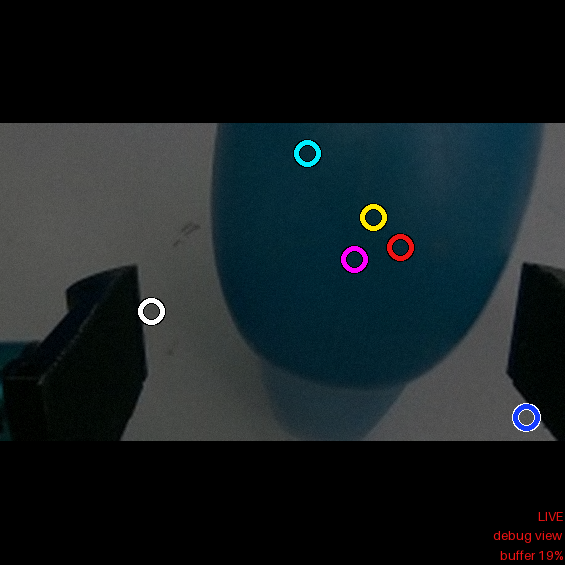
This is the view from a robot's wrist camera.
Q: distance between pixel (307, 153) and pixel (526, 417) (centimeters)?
19.0 centimetres.
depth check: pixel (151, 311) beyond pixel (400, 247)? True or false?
True.
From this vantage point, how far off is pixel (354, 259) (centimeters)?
7.8 centimetres.
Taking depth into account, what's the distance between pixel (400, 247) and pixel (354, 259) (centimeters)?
0.7 centimetres.
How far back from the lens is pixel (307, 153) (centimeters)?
7.5 centimetres.
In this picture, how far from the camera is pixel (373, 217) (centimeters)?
7.5 centimetres.
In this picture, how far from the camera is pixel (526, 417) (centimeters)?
22.2 centimetres.
